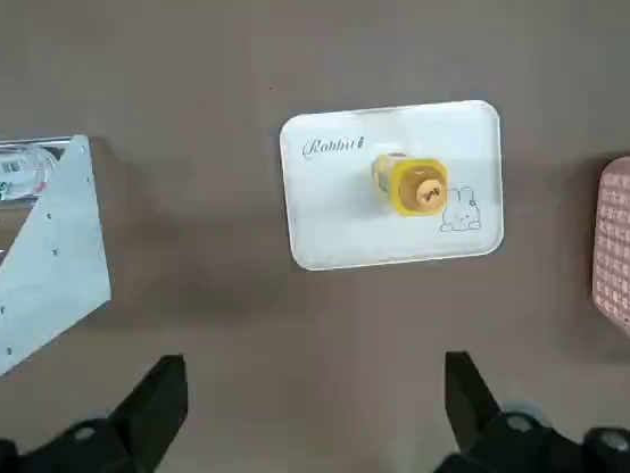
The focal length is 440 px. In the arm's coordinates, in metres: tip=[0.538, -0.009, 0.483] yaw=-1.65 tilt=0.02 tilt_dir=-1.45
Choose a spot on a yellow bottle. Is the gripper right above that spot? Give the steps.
Yellow bottle: at (412, 183)
Spot straight below the gripper: (332, 203)
Error right in the image ≈ 0.080 m
Error up in the image ≈ 0.040 m
Image right, in the arm's axes = (cos(yaw), sin(yaw)) = (cos(-1.65), sin(-1.65)) = (-0.079, -0.997)
Image up, in the arm's axes = (-sin(yaw), cos(yaw)) = (0.997, -0.079)
Move = error right × image right + error up × image up = 0.080 × (-0.079, -0.997) + 0.040 × (0.997, -0.079) = (0.034, -0.083) m
Goal = tip + move = (0.538, -0.009) + (0.034, -0.083) = (0.572, -0.092) m
Distance to move = √(0.034² + (-0.083)²) = 0.090 m
Lined up (within 0.02 m)? 0.090 ≥ 0.02, so no
